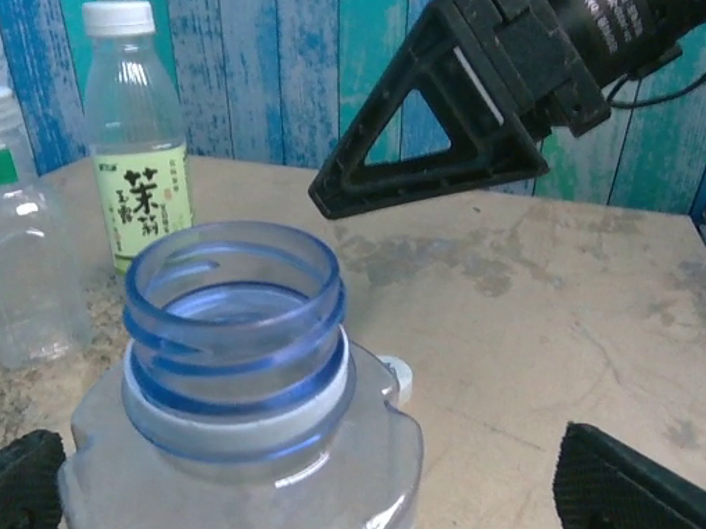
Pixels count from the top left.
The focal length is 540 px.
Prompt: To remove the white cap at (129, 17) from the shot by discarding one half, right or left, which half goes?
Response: left

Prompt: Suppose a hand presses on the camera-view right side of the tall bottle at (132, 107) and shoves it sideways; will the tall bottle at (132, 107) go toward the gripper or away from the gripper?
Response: away from the gripper

